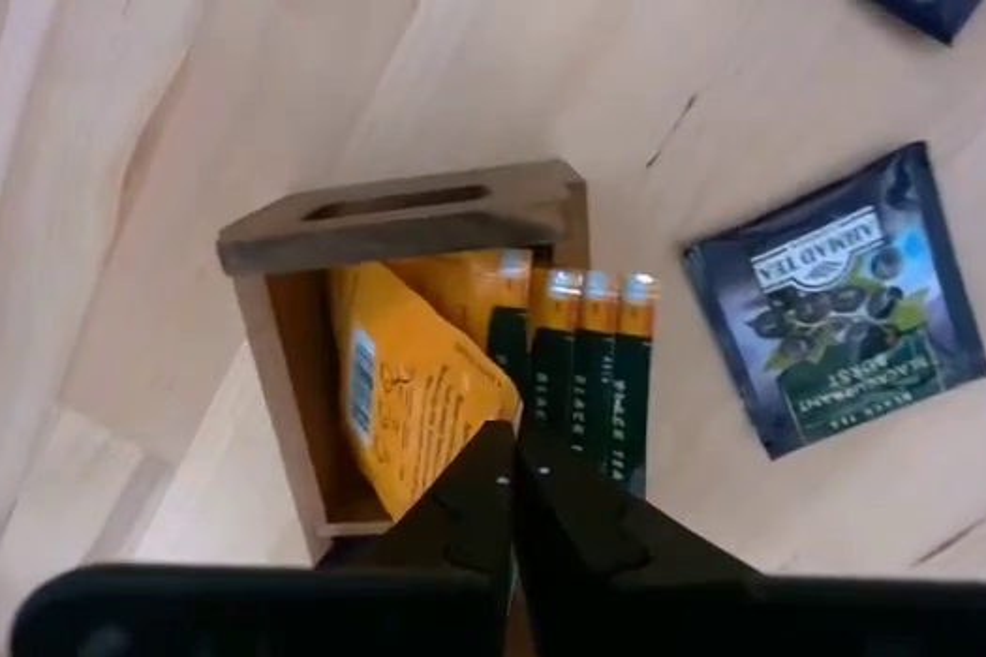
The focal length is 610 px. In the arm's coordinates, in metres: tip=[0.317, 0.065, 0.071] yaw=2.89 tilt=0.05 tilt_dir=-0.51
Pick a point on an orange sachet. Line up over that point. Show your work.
Orange sachet: at (419, 406)
Going straight down, the gripper lands at: (487, 319)
Gap right in the picture ≈ -0.015 m
Gap up in the picture ≈ 0.002 m
Picture right, in the arm's axes = (cos(yaw), sin(yaw)) = (cos(2.89), sin(2.89)) = (-0.969, 0.249)
Picture up, in the arm's axes = (-sin(yaw), cos(yaw)) = (-0.249, -0.969)
Move = gap right × picture right + gap up × picture up = -0.015 × (-0.969, 0.249) + 0.002 × (-0.249, -0.969) = (0.014, -0.006) m
New position = tip + move = (0.317, 0.065) + (0.014, -0.006) = (0.331, 0.059) m
Distance to move = √(0.014² + (-0.006)²) = 0.015 m
Lined up to begin with (within 0.02 m)? 0.015 < 0.02, so yes
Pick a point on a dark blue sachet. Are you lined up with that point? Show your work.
Dark blue sachet: at (836, 299)
Going straight down, the gripper lands at: (487, 319)
Gap right in the picture ≈ 0.099 m
Gap up in the picture ≈ 0.009 m
Picture right, in the arm's axes = (cos(yaw), sin(yaw)) = (cos(2.89), sin(2.89)) = (-0.969, 0.249)
Picture up, in the arm's axes = (-sin(yaw), cos(yaw)) = (-0.249, -0.969)
Move = gap right × picture right + gap up × picture up = 0.099 × (-0.969, 0.249) + 0.009 × (-0.249, -0.969) = (-0.098, 0.016) m
New position = tip + move = (0.317, 0.065) + (-0.098, 0.016) = (0.219, 0.081) m
Distance to move = √((-0.098)² + 0.016²) = 0.099 m
Lined up (within 0.02 m)? 0.099 ≥ 0.02, so no
